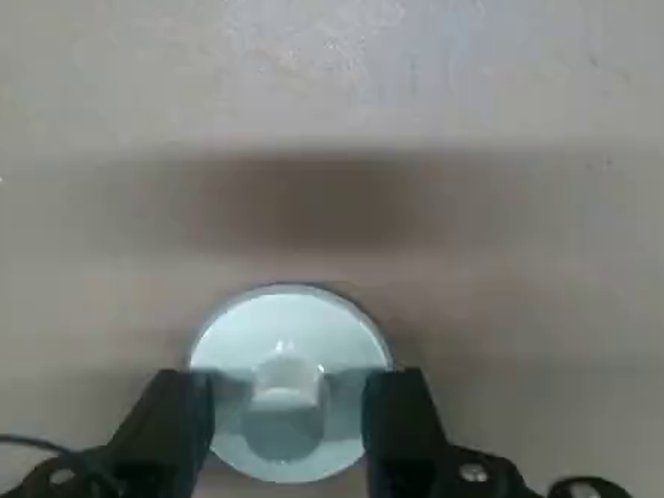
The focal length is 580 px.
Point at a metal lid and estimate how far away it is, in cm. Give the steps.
Location: (288, 340)
Endpoints: (252, 475), (314, 288)
Size in pixels = √((314 - 252)² + (475 - 288)²) = 197 px
Actual size ≈ 5.9 cm
Depth = focal length · actual size / size in pixels = 580 · 5.9 / 197 = 17.4 cm
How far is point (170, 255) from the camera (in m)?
0.170
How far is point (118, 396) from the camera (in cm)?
17.8
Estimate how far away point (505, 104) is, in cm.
16.1
